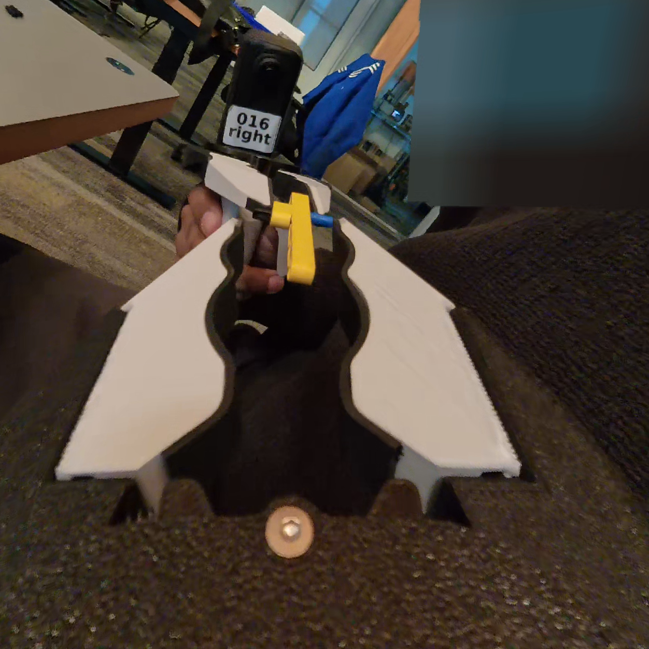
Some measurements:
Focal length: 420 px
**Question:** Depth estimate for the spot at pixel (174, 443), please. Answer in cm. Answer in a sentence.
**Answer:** The camera sees the spot at pixel (174, 443) at a depth of 6.8 cm.

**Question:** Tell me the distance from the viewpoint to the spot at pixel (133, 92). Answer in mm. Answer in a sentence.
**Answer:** In this image, the depth of the spot at pixel (133, 92) is roughly 414 mm.

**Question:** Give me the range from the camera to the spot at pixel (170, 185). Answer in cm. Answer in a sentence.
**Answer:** The spot at pixel (170, 185) is at a depth of 198.5 cm.

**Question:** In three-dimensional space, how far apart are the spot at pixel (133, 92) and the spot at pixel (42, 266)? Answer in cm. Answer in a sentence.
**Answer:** The distance of the spot at pixel (133, 92) from the spot at pixel (42, 266) is about 21.9 cm.

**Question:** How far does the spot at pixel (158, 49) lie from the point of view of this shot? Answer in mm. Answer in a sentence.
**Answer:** The spot at pixel (158, 49) is at a depth of 3988 mm.

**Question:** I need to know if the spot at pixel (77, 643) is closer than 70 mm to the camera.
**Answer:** yes

